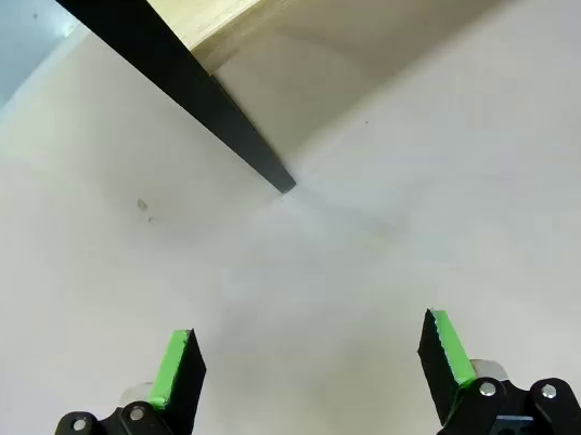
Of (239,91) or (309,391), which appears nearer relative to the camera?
(309,391)

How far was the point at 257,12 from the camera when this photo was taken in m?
0.264

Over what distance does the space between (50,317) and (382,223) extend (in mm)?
254

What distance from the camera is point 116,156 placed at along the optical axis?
26.5cm

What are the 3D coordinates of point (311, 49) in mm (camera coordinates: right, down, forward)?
(14, -118, 256)

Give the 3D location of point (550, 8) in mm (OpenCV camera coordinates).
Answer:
(212, -177, 240)

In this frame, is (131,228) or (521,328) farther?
(131,228)

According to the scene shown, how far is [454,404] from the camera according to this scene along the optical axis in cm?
9.3

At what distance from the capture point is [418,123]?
0.241m

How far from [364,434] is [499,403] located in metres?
0.167

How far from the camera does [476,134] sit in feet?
0.771

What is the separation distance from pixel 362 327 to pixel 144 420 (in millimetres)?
168

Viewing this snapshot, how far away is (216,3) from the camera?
266 millimetres

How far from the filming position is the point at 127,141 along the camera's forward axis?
10.45 inches

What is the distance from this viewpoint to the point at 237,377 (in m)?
0.234

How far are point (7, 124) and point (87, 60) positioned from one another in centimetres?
10.1

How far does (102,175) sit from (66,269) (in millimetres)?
76

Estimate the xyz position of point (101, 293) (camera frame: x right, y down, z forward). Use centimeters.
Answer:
(-13.5, 5.3, 25.3)

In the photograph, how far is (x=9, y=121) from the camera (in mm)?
288

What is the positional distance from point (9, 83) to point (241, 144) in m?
0.289

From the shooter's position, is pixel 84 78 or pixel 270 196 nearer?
pixel 270 196
